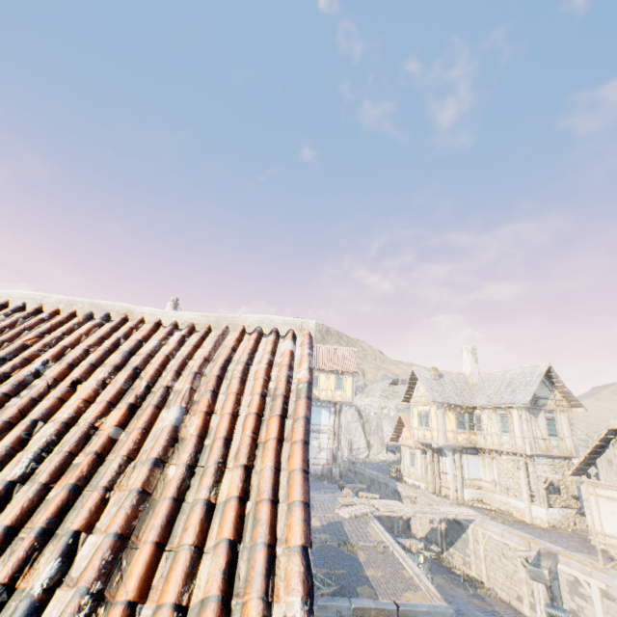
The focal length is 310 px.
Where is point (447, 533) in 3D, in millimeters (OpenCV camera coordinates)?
(9631, 15563, 21328)

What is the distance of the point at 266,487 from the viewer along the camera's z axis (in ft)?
5.85

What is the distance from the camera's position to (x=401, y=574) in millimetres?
11234

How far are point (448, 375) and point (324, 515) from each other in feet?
53.5

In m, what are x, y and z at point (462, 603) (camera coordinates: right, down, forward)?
(7.90, 15.18, 15.85)

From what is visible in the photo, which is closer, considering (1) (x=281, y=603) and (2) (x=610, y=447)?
(1) (x=281, y=603)

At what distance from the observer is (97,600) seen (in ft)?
4.29

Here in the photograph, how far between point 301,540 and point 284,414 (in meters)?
0.90

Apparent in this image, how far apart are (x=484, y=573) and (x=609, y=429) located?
10808 millimetres

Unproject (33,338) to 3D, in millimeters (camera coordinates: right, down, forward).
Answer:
(-2582, 285, 2895)

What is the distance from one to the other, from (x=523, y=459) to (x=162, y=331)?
993 inches

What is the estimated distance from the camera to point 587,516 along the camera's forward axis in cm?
1655

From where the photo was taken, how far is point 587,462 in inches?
648

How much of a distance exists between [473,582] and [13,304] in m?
24.7

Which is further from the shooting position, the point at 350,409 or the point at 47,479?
the point at 350,409

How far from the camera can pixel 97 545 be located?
1.48 metres

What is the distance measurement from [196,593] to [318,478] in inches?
1170

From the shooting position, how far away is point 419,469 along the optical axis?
93.6ft

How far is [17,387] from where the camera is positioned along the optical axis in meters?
2.33

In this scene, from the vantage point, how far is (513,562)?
54.0 feet

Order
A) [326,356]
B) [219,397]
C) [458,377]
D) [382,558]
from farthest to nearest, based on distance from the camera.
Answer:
[326,356] → [458,377] → [382,558] → [219,397]

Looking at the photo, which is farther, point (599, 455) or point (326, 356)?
point (326, 356)

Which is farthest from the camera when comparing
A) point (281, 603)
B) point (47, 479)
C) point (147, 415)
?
point (147, 415)
